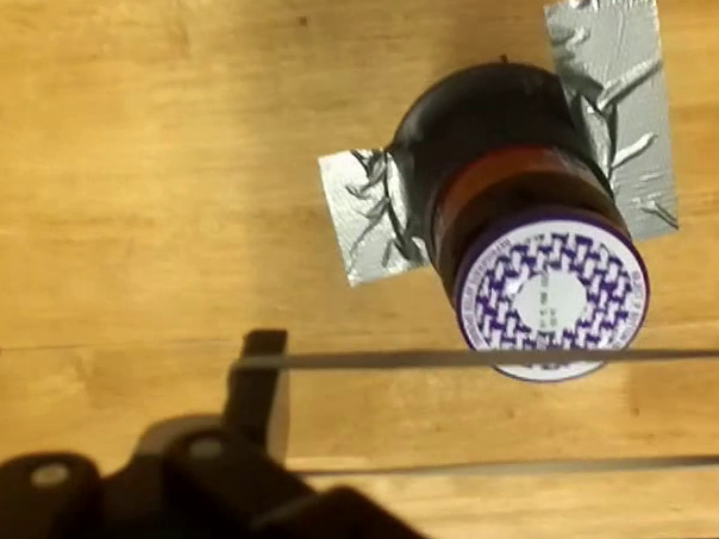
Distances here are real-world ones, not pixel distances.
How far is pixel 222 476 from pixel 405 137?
31.5cm

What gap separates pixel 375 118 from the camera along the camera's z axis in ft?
1.345

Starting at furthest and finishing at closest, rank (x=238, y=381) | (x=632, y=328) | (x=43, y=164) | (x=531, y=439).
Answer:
(x=531, y=439) > (x=43, y=164) > (x=632, y=328) > (x=238, y=381)

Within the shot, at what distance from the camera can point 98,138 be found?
41.5 centimetres

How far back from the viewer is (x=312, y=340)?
463 millimetres

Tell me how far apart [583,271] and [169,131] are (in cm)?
21.6

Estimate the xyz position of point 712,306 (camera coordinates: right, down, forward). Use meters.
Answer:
(0.182, 0.019, 0.452)

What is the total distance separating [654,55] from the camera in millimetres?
396

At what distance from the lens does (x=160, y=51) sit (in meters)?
0.397

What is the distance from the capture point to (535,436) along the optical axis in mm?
490

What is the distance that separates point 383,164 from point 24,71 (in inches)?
6.80

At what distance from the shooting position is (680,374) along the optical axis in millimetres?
473

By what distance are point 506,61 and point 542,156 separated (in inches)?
3.57

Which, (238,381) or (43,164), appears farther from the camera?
(43,164)

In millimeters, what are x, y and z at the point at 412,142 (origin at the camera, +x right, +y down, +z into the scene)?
(25, -60, 405)

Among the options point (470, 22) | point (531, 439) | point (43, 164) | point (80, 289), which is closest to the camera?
point (470, 22)

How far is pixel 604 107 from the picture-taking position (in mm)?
405

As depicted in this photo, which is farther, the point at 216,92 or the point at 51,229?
the point at 51,229

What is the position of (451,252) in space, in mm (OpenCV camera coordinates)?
(33, -6, 311)

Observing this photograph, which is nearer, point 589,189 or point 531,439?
point 589,189

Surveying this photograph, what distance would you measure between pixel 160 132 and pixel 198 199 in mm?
37

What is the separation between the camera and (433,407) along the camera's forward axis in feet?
1.584

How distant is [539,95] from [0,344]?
30.5 centimetres
